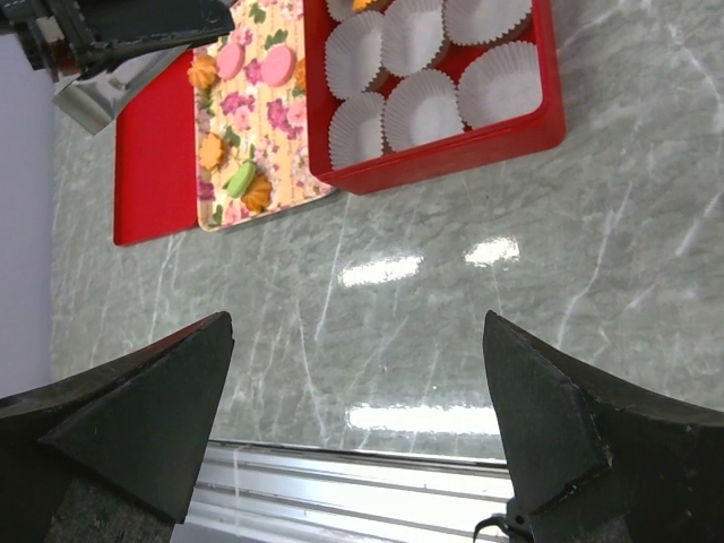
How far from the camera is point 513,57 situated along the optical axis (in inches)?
13.45

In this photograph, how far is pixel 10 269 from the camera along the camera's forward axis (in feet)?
2.46

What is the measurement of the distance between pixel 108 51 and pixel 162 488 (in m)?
0.20

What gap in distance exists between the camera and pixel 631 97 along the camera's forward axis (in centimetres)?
31.1

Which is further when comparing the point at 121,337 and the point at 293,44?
the point at 121,337

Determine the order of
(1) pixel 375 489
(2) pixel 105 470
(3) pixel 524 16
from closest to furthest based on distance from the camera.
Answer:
(2) pixel 105 470
(3) pixel 524 16
(1) pixel 375 489

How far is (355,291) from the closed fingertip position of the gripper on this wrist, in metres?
0.28

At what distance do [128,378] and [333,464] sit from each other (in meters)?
0.37

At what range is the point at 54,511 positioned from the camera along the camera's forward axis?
0.07m

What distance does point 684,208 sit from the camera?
0.29 m

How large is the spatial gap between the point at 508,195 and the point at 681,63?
0.460 feet

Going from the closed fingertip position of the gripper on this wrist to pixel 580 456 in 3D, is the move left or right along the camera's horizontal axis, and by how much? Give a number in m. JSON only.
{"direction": "right", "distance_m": 0.042}

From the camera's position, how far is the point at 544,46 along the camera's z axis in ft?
0.96

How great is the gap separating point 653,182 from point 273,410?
0.40 meters

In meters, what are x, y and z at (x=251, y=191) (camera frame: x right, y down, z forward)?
(-0.133, -0.085, 0.490)

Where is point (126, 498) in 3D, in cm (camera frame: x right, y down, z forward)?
(-4.9, 4.5, 8.7)

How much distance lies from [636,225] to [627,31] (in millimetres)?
142

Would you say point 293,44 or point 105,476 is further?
point 293,44

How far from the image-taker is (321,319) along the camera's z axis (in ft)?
1.46

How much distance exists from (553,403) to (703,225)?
0.27 m

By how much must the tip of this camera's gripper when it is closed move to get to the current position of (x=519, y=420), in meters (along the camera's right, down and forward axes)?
(0.042, 0.019, -0.039)

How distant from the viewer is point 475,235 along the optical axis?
364 mm

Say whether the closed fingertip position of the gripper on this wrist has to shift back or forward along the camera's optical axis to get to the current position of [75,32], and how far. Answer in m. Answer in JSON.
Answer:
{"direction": "forward", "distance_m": 0.044}

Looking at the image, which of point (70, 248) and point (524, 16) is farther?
point (70, 248)

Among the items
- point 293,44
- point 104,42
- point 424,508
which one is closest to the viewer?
point 104,42

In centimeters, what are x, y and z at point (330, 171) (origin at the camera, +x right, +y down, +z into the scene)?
(-3.5, -8.2, 37.4)

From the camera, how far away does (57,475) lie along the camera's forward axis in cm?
6.8
